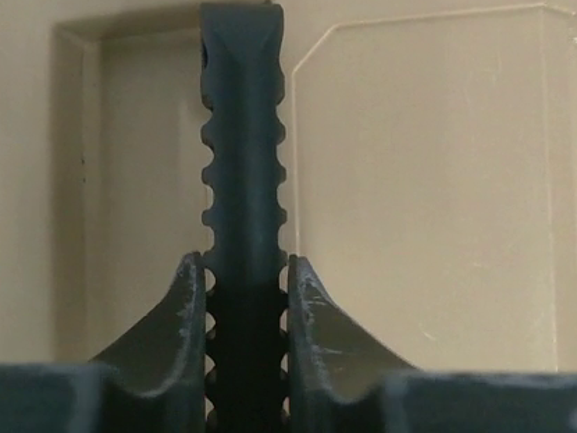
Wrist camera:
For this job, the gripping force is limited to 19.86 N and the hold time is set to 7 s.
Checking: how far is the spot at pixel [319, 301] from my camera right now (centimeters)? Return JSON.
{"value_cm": 10.7}

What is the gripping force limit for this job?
The gripping force limit is 19.86 N.

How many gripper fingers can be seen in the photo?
Two gripper fingers can be seen.

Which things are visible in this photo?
The photo shows a long bar with scalloped edges, gripper fingers, and a surface with moulded outlines.

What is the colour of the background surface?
Beige or tan

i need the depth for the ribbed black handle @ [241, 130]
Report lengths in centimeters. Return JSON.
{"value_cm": 12.0}

